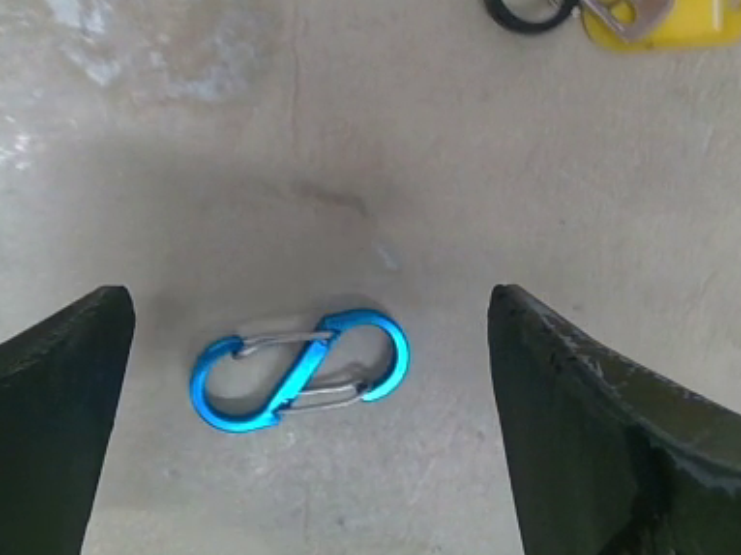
Is the yellow-tagged key at pixel 712,14 closer to the right or left edge of the photo? Format: JSON -> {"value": "right"}
If every pixel's x is replaced by image width minus x, does the blue clip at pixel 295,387 then sit to the right or left of the yellow-tagged key at pixel 712,14? Format: JSON -> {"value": "right"}
